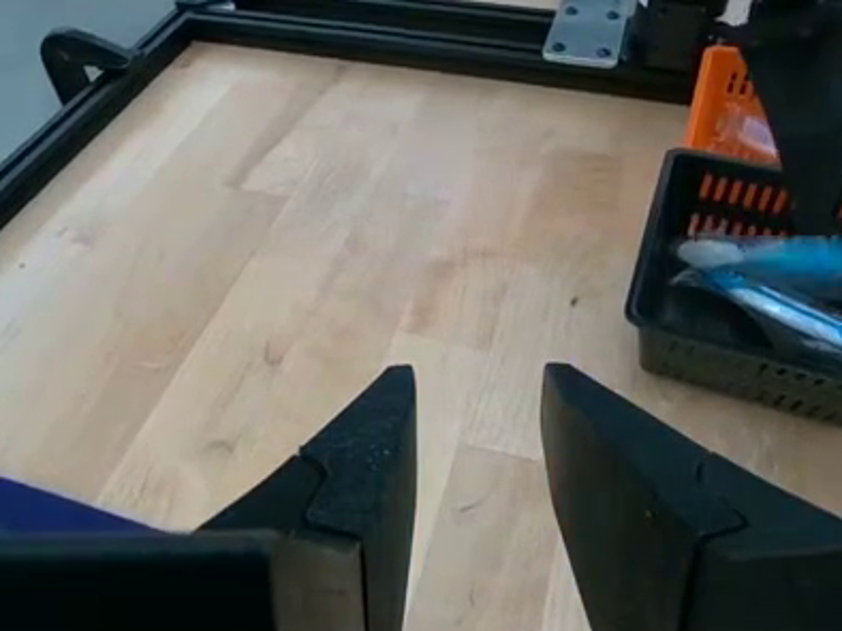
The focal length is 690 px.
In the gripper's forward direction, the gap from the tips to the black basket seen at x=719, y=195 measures 22.8 centimeters.
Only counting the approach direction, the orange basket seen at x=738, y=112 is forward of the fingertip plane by 31.3 centimeters.
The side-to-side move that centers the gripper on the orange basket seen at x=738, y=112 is 18.1 centimeters to the right.
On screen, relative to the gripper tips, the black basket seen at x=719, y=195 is higher.
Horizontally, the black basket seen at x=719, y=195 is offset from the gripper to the right.
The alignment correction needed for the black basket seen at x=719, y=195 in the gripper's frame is 13.8 centimeters to the right and 2.6 centimeters down.
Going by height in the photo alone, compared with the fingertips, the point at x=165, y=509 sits lower.
